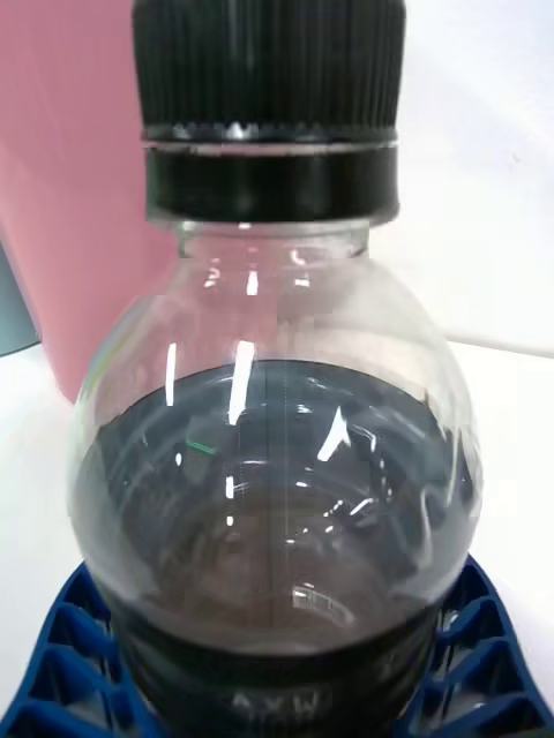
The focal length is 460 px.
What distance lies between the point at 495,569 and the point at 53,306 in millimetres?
233

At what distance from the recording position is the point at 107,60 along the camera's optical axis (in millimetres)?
153

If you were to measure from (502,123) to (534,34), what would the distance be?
40mm

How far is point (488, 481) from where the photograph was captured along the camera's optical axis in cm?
22.5

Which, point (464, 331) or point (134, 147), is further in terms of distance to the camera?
point (464, 331)

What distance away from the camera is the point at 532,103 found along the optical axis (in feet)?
0.800

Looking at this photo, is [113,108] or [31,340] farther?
[31,340]

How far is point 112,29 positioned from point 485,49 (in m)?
0.197

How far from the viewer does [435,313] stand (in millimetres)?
328

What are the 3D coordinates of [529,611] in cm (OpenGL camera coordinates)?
(10.0, -9.3, -17.4)

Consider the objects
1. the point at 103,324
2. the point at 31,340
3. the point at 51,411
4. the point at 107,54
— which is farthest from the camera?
the point at 31,340

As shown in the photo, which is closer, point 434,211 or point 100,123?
point 100,123

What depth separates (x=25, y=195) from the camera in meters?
0.183

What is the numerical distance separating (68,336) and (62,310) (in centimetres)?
1.6

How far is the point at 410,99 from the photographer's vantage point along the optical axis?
260mm

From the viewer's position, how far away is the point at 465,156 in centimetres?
26.7

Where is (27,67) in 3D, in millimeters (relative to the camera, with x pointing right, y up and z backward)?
(-83, 104, -152)

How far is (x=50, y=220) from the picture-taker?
0.615 feet

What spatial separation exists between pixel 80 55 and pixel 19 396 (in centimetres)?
20.1

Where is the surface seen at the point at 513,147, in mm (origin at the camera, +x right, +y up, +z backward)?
(138, 130, -257)

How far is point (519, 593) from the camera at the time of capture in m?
0.180

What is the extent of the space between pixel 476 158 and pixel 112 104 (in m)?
0.209

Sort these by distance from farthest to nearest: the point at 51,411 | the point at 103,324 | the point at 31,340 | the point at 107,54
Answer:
the point at 31,340, the point at 51,411, the point at 103,324, the point at 107,54
